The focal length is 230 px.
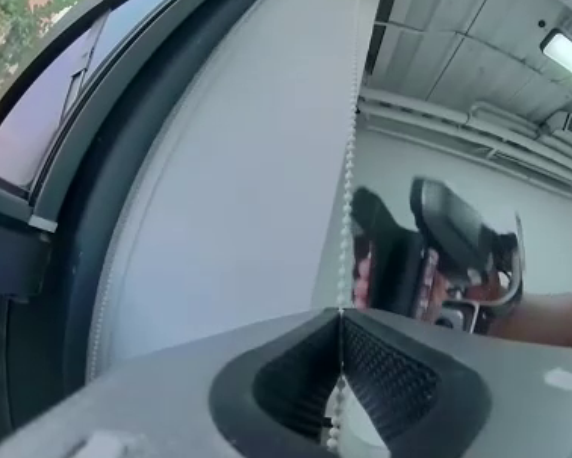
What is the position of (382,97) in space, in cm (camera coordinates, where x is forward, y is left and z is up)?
(135.4, -65.8, 93.5)

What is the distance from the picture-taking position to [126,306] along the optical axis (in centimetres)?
21.8

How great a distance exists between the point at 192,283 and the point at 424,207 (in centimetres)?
20.6

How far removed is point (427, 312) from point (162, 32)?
0.420 m

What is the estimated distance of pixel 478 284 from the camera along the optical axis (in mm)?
135

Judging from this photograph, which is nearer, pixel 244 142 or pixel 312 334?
pixel 312 334

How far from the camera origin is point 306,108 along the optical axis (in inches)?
9.60

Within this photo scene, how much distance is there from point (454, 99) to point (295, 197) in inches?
82.40

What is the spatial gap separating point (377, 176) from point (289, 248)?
167.2cm

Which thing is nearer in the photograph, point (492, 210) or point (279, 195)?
point (279, 195)

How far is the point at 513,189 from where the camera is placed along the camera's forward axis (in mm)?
1502

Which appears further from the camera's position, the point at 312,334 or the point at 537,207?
the point at 537,207

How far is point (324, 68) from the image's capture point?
25.6 centimetres

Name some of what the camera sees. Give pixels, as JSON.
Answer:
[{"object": "bead chain", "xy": [350, 120]}, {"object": "window", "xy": [29, 0]}]

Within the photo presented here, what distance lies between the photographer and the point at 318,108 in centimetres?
24.2

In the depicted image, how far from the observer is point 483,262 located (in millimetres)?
124

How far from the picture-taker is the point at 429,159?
1.658 metres

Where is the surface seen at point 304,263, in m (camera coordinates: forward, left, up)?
(0.209, -0.017, -0.032)
